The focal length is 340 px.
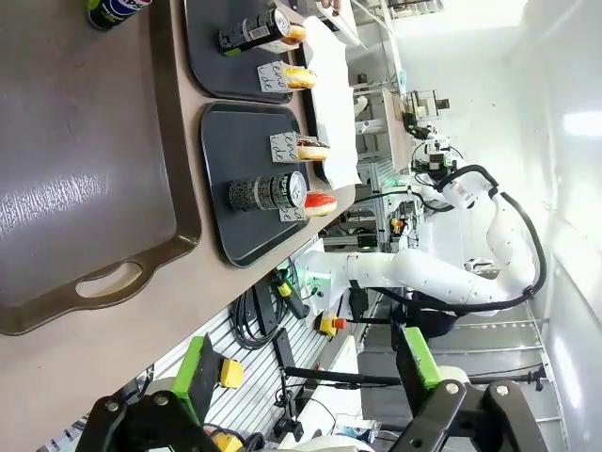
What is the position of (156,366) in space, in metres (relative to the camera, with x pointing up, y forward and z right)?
(-0.216, 0.528, -0.263)

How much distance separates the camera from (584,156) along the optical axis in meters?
2.666

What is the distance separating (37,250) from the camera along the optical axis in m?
0.237

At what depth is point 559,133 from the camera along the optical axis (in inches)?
125.44

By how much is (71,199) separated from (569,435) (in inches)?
166.64

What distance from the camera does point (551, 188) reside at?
11.695 ft

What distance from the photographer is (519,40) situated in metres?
3.405

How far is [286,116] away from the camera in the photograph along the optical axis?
0.701 m

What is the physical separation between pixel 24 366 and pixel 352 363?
1.336 meters

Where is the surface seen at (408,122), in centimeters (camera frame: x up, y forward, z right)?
(115.5, 303.1, 97.6)

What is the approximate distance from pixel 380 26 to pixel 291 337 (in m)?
4.332

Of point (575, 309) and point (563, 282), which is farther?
point (563, 282)

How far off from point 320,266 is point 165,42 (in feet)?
2.842

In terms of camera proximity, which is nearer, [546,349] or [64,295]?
[64,295]

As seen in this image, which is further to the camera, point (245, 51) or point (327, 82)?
point (327, 82)

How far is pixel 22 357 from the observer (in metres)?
0.213

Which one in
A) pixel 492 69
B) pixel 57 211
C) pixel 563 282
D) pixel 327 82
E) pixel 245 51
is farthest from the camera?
pixel 492 69

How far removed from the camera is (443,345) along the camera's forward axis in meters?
4.131

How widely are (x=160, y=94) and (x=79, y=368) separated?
0.328m

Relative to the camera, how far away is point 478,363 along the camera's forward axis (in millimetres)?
3724

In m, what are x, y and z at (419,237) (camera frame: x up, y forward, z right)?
(0.053, 3.191, 1.102)

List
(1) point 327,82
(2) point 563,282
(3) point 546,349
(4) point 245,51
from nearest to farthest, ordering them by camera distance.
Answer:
(4) point 245,51 < (1) point 327,82 < (2) point 563,282 < (3) point 546,349

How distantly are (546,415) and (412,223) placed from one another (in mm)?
2648
